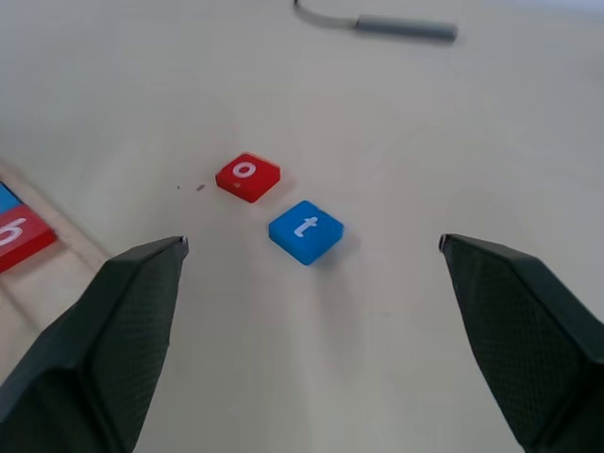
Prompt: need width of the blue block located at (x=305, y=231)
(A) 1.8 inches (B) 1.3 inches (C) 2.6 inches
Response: B

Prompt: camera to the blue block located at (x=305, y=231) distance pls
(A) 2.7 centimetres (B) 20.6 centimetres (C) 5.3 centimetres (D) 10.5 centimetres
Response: B

